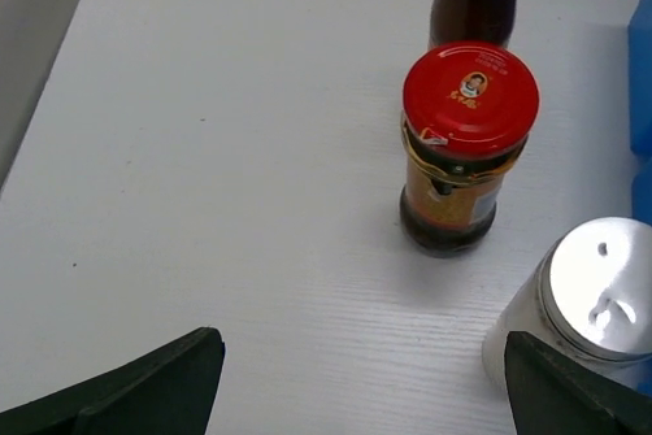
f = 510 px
distance gripper fingertips→the red-lidded jar at (469, 98)? Answer in inches. 5.7
